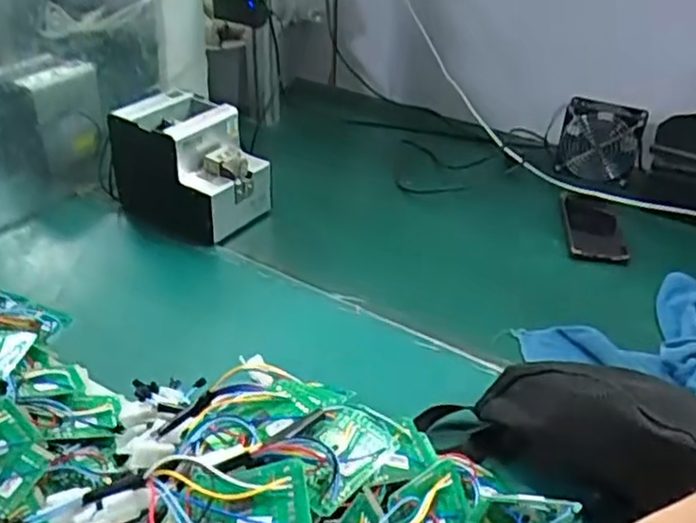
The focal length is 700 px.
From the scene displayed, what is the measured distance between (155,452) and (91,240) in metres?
0.587

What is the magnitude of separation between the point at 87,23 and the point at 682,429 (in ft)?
3.008

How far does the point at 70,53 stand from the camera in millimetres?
1016

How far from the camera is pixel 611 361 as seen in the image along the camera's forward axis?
2.574ft

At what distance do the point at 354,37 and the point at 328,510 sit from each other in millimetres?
1241

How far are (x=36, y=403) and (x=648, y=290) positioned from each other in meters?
0.777

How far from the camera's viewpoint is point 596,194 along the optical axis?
1.102 m

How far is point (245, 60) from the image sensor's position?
1277 mm

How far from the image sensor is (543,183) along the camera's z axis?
44.65 inches

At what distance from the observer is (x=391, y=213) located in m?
1.108

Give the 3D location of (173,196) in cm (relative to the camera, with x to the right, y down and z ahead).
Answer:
(-23.9, -8.8, 95.1)

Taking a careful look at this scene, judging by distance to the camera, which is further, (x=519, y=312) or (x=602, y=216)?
(x=602, y=216)

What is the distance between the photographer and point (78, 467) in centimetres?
61.2

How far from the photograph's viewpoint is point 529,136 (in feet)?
4.229

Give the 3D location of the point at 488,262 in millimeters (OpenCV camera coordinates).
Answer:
(203, 2, 1011)

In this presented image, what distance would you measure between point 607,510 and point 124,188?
0.740 m

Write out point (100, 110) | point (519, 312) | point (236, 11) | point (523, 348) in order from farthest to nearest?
1. point (236, 11)
2. point (100, 110)
3. point (519, 312)
4. point (523, 348)

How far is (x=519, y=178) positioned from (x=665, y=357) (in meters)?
0.447

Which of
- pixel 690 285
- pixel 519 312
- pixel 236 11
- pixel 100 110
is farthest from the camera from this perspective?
pixel 236 11

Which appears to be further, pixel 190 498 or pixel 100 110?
pixel 100 110

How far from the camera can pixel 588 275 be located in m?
0.968

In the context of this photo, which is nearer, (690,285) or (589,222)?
(690,285)

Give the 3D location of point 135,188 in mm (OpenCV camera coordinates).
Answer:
(-298, -102, 976)
